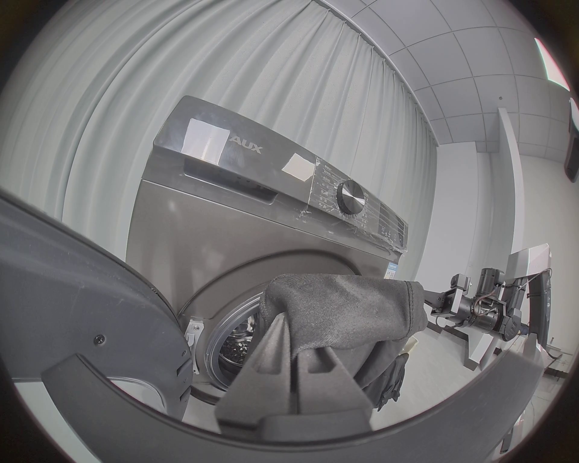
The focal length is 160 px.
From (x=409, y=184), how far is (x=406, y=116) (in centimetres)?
82.7

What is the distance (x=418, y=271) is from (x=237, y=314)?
2.659 m

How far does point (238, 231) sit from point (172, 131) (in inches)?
5.82

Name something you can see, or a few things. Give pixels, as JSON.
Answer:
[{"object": "drum", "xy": [234, 343]}, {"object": "shirt", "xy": [344, 307]}]

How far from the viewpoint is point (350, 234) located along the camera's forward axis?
279mm

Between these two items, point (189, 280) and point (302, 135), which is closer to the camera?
point (189, 280)

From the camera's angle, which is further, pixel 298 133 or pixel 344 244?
pixel 298 133

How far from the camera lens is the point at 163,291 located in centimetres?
16.4

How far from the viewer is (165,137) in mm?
131

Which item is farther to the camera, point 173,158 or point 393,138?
point 393,138

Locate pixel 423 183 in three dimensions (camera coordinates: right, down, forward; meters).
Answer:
(1.735, -0.609, 1.589)

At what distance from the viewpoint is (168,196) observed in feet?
0.503

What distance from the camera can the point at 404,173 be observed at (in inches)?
51.49

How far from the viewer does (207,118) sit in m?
0.154

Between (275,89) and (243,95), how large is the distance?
0.167m

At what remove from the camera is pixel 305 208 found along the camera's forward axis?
0.226m

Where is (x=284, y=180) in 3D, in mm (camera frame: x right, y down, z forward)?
(-7, -66, 204)

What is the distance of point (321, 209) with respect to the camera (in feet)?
0.766
